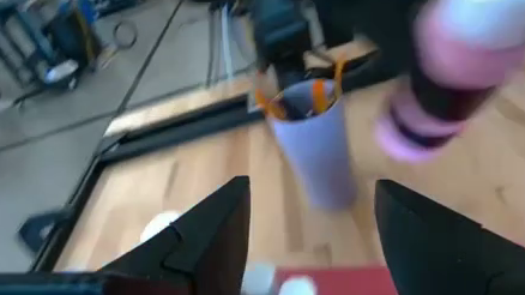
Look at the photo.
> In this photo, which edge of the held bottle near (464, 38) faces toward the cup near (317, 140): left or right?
left
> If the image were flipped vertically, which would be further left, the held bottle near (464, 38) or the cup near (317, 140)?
the cup
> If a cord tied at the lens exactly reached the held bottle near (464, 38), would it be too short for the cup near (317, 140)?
yes
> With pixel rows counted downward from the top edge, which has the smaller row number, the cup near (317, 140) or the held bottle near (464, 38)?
the held bottle
